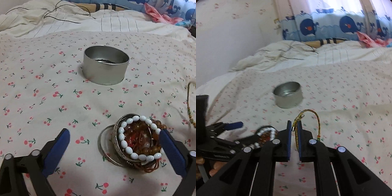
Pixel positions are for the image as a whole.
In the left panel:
Q: Before I pick it up, is the tin seen at <106, 65> wider than 20 centimetres? Reply YES or NO.
A: NO
Q: In this image, which is closer: the tin seen at <106, 65> or the rumpled duvet seen at <41, 19>?
A: the tin
Q: How far is the sheet seen at <23, 88> from where the picture was taken?
A: 17.9 centimetres
